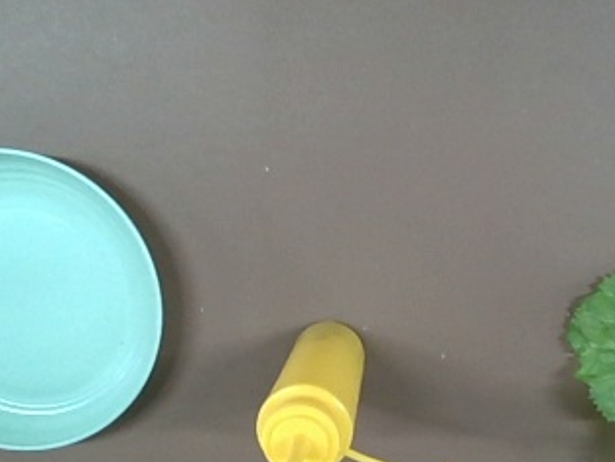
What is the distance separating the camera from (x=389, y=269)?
49.2cm

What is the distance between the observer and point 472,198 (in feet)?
1.574

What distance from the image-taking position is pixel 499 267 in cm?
48.4

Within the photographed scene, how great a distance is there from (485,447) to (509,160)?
0.631ft

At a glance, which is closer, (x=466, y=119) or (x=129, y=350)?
(x=466, y=119)

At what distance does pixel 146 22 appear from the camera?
1.602ft

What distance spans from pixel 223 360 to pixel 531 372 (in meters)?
0.206

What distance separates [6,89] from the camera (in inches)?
19.86

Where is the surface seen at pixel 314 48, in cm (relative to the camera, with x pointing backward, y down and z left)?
(-47.9, -11.1, -0.5)

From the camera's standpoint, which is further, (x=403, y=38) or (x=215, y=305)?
(x=215, y=305)

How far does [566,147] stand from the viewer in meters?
0.469

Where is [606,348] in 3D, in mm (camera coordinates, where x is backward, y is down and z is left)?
(-472, 75, -192)

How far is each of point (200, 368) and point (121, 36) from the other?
8.56 inches

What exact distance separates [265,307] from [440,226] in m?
0.126

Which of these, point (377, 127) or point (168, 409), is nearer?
point (377, 127)

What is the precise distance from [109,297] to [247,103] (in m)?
0.155

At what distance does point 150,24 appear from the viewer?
1.602 ft

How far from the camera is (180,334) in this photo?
1.688 feet

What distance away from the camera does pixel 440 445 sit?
505 millimetres

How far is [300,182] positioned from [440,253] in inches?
3.94

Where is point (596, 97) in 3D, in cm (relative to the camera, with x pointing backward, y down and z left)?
(-46.3, -8.2, -17.7)
